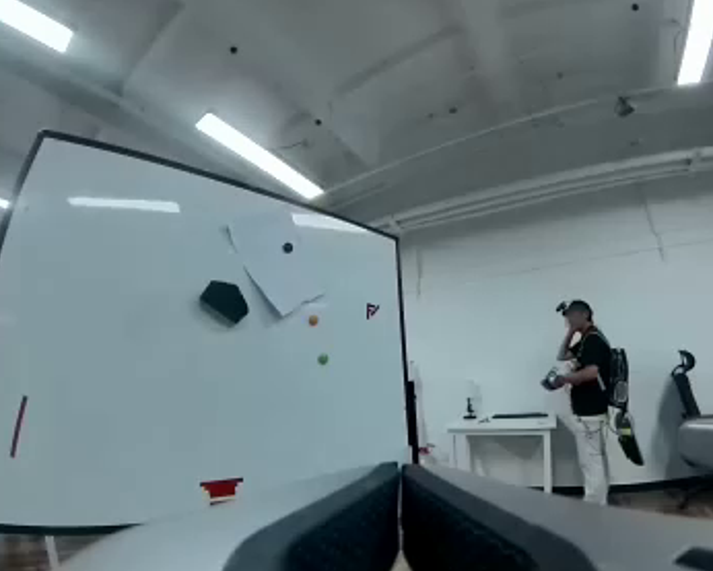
Checking: how far is the black eraser seen at (225, 301) from my camera right now in cm?
Answer:
Seen from the camera, the black eraser seen at (225, 301) lies at a depth of 77cm.
Depth order question: does the spot at (285, 38) come after the spot at (285, 114) going away from the camera? Answer yes or no.
Answer:
no
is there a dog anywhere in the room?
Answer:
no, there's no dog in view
Is the spot at (613, 71) more distant from the camera than 500cm? Answer yes or no.
Answer:
no
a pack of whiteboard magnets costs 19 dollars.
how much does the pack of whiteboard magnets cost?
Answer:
it costs 19 dollars.
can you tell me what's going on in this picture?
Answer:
a big whiteboard with paper and magnets on it stands in a white-walled room, while a person wearing a backpack and head-mounted gear stands near a small white desk, with dark gripper jaws at the bottom of the view.
does the spot at (120, 172) exceed 160cm in distance from the camera
Answer yes or no.
Answer:
no
